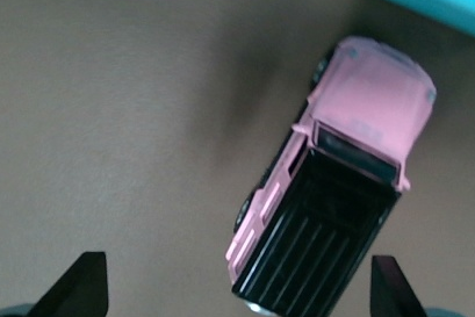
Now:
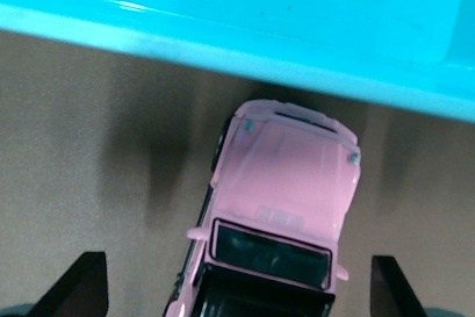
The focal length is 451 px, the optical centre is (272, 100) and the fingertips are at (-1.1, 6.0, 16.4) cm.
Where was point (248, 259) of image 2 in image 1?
[339, 154]
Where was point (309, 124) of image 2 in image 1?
[400, 62]
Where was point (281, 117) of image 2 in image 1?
[379, 53]
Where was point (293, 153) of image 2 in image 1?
[384, 82]
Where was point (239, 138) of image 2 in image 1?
[344, 63]
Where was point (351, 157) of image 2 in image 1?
[428, 94]
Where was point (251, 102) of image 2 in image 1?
[353, 37]
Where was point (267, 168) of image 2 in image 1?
[362, 90]
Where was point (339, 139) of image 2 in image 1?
[421, 79]
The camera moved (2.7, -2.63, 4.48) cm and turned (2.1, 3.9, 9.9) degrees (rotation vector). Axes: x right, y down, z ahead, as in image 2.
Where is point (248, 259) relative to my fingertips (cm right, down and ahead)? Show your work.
In image 1: (339, 154)
Lens distortion: small
Corrected for the turn = (339, 154) rotated by (-2.1, -3.9, -9.9) degrees = (318, 161)
Shift in y = 161 - 259 = -98 px
Pixels from centre = 161 - 100 = 61 px
Depth = (focal length · move down - pixels from centre · move ahead) / shift = (451 · (-2.63) - 61 · 4.48) / (-98) = (-1186.13 - 273.28) / (-98) = -1459.41 / (-98) = 14.9 cm
Right of the camera = (x - centre x) · depth / focal length = (248 - 272) · 14.9 / 451 = -0.8 cm
Down from the camera = (y - centre y) · depth / focal length = (259 - 100) · 14.9 / 451 = 5.3 cm
From the fingertips = (right, down, depth) - fingertips = (-0.8, 5.3, 14.9) - (-1.1, 6.0, 16.4) = (0.3, -0.7, -1.5) cm
Would the fingertips close on that exact spot? yes
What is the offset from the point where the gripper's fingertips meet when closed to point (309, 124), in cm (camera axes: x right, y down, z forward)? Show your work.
In image 1: (400, 62)
Lens distortion: small
Corrected for the turn = (400, 62) rotated by (-2.1, -3.9, -9.9) degrees = (360, 61)
Shift in y = 61 - 124 = -63 px
Pixels from centre = 61 - 100 = -39 px
Depth = (focal length · move down - pixels from centre · move ahead) / shift = (451 · (-2.63) - (-39) · 4.48) / (-63) = (-1186.13 - (-174.72)) / (-63) = -1011.41 / (-63) = 16.1 cm
Right of the camera = (x - centre x) · depth / focal length = (309 - 272) · 16.1 / 451 = 1.3 cm
Down from the camera = (y - centre y) · depth / focal length = (124 - 100) · 16.1 / 451 = 0.9 cm
From the fingertips = (right, down, depth) - fingertips = (1.3, 0.9, 16.1) - (-1.1, 6.0, 16.4) = (2.4, -5.1, -0.3) cm
Would the fingertips close on that exact spot? no
